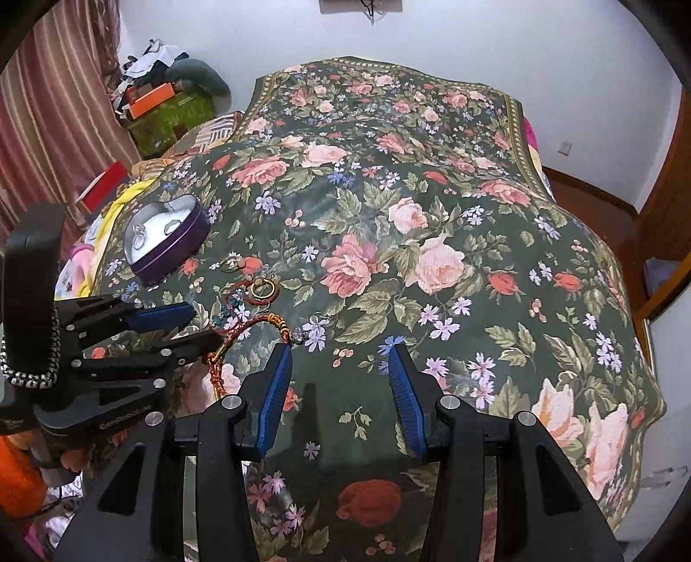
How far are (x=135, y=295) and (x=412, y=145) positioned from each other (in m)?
0.429

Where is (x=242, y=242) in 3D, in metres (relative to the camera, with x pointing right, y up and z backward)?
(-0.089, 0.040, -0.238)

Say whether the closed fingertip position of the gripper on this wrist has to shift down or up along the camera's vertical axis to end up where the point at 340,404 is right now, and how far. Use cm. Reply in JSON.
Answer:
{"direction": "down", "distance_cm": 2.7}

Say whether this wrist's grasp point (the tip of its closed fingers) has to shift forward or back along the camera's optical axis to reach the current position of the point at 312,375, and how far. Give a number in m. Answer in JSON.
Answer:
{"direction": "forward", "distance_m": 0.030}

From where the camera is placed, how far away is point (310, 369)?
0.536 ft

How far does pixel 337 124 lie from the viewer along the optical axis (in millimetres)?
380

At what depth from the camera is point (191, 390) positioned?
0.160 metres

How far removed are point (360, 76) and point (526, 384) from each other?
802mm

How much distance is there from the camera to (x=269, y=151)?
0.289 meters

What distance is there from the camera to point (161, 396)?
0.352 feet

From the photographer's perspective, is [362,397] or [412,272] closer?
[362,397]

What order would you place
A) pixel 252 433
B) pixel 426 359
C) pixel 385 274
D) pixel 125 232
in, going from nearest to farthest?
pixel 252 433 → pixel 426 359 → pixel 385 274 → pixel 125 232

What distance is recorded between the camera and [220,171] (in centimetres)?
28.5

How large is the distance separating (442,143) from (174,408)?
24.29 inches

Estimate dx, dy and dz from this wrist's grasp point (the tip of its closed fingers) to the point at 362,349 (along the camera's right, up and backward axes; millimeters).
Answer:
(14, -1, -26)

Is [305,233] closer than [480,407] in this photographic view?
No

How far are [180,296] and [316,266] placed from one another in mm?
126

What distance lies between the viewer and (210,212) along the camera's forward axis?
0.267m

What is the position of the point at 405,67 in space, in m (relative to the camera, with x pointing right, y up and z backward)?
(0.207, 0.656, -0.582)

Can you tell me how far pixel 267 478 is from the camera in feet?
0.377

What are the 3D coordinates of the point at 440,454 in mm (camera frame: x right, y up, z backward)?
(30, -49, -62)

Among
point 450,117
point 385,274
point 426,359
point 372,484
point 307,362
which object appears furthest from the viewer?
point 450,117

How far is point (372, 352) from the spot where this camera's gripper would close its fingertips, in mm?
27

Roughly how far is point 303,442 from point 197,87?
1882 millimetres

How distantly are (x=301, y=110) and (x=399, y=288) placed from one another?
0.574 meters

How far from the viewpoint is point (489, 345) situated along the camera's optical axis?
114 millimetres

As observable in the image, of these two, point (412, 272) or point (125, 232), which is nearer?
point (412, 272)
